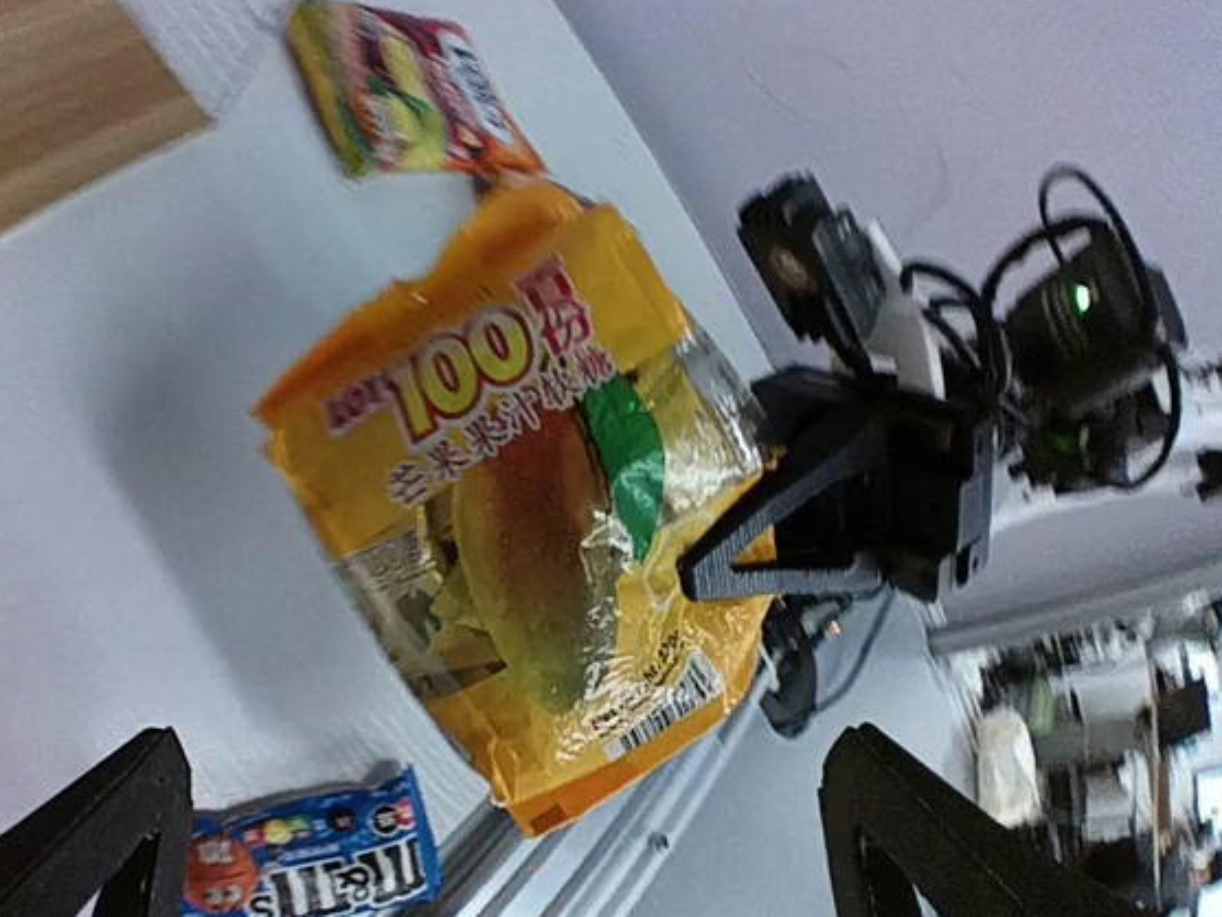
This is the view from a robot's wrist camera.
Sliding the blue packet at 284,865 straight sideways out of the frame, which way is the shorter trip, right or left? left
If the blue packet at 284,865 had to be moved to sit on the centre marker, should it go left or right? right
